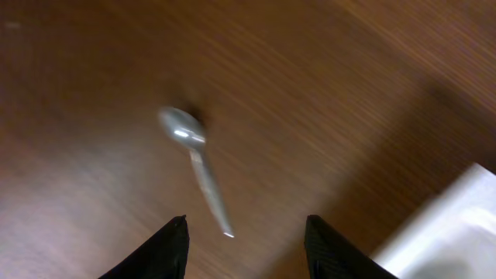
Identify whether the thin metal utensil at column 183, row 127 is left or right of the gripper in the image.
left
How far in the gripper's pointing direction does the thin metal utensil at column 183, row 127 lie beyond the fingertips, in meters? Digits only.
0.133
